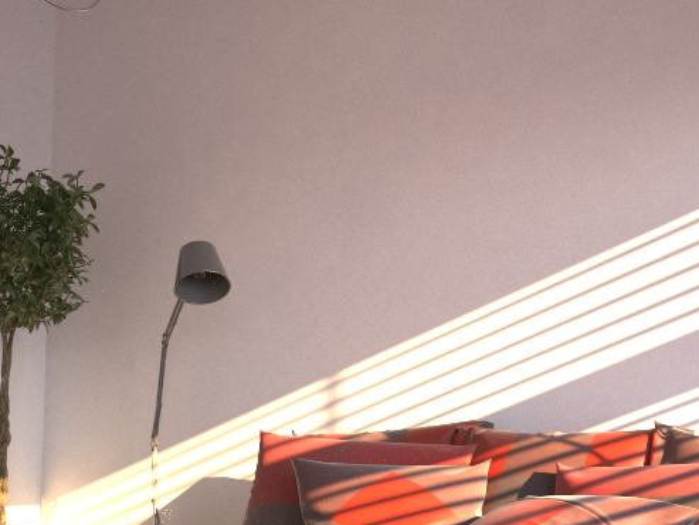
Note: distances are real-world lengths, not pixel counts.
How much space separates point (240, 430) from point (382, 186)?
3.58 feet

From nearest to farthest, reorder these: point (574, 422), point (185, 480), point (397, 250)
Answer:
point (574, 422), point (397, 250), point (185, 480)

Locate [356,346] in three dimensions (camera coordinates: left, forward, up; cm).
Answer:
(-3, 463, -31)

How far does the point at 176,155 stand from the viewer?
5.22 m

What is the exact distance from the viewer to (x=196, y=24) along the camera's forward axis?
17.2 feet

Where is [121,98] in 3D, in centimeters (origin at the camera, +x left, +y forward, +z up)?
(96, 542, 68)

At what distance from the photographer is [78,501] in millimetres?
5279

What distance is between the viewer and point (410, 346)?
4.51 metres

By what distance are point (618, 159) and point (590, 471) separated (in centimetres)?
112

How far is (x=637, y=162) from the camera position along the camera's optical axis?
416cm

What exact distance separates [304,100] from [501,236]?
1014 millimetres

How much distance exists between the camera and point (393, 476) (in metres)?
3.72

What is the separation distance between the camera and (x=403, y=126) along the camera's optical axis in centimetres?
465

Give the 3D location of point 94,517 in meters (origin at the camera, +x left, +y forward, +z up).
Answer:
(1.08, 5.22, -1.07)

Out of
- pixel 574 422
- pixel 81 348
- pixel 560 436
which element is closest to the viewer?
pixel 560 436

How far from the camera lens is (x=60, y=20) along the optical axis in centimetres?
567

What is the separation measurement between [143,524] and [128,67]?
6.28 feet

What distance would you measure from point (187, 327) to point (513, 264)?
56.7 inches

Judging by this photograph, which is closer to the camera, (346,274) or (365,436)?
(365,436)

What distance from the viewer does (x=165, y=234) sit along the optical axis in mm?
5198

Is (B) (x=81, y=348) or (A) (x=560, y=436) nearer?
(A) (x=560, y=436)

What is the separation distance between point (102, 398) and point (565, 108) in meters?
2.27

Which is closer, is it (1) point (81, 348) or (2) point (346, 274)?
(2) point (346, 274)
